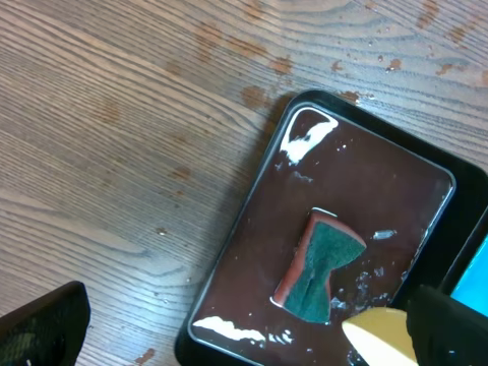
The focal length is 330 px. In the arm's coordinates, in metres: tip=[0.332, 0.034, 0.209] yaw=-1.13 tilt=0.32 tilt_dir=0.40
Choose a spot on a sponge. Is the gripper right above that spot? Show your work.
Sponge: pixel (330, 247)
Going straight down, the gripper lands at: (244, 187)
Offset right in the image ≈ 0.076 m
Offset up in the image ≈ -0.047 m
Image right, in the arm's axes = (cos(yaw), sin(yaw)) = (cos(-1.13), sin(-1.13)) = (0.427, -0.904)
Image up, in the arm's axes = (-sin(yaw), cos(yaw)) = (0.904, 0.427)
Move = offset right × image right + offset up × image up = 0.076 × (0.427, -0.904) + (-0.047) × (0.904, 0.427) = (-0.010, -0.089) m
New position = tip + move = (0.332, 0.034) + (-0.010, -0.089) = (0.322, -0.055) m
Distance to move = √((-0.010)² + (-0.089)²) = 0.090 m
Lined up (within 0.02 m)? 0.090 ≥ 0.02, so no
